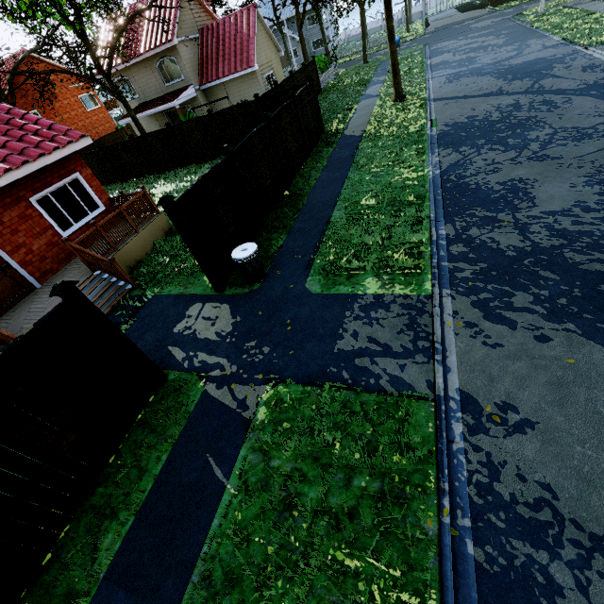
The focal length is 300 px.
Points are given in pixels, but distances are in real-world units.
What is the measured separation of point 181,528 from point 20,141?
1189cm

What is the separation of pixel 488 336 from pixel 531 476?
210cm

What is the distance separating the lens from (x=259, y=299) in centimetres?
725

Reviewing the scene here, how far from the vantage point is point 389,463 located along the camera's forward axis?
3.91 meters

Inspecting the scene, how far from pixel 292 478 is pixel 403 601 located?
1.71 meters

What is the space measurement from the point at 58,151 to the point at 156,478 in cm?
1040

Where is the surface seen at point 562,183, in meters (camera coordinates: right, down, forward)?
(6.35, -2.88, 7.34)

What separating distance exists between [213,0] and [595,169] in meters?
49.2

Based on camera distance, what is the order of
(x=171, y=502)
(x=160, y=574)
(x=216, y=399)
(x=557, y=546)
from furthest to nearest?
1. (x=216, y=399)
2. (x=171, y=502)
3. (x=160, y=574)
4. (x=557, y=546)

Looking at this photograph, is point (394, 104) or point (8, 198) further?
point (394, 104)

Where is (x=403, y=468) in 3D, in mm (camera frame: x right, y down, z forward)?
(1321, 2170, 3934)

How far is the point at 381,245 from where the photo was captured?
291 inches

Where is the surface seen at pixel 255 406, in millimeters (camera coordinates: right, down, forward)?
(-792, 1767, 5117)

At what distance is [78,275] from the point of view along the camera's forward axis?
30.4ft

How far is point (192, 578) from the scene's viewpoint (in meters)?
3.64

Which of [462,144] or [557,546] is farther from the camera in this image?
[462,144]

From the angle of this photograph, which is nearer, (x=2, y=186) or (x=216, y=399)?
(x=216, y=399)

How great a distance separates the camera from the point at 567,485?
3.36 m

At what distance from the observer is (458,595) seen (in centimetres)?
302

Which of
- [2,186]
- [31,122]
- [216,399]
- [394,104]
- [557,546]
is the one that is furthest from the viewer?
[394,104]

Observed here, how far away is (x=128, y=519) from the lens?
4352 millimetres

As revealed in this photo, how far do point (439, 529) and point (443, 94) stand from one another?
62.4ft

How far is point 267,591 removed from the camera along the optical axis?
11.1ft
